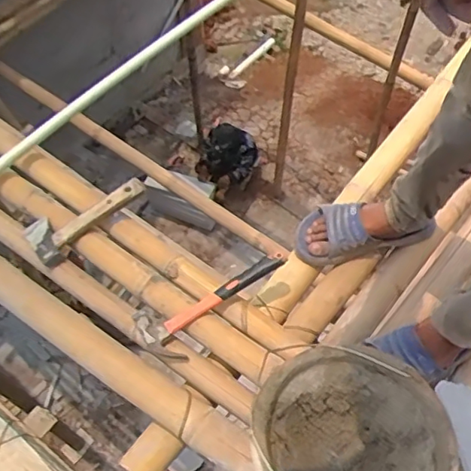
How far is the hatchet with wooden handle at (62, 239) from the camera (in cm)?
105.3
